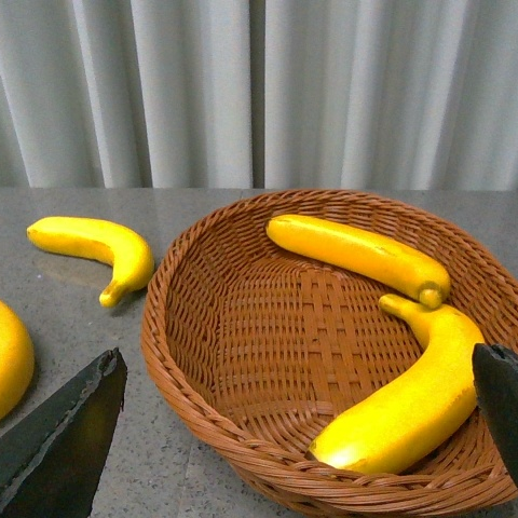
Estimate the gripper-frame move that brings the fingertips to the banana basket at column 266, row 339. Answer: 3 millimetres right, 146 millimetres down and 182 millimetres forward
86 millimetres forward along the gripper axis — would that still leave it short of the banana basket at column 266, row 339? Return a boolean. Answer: true
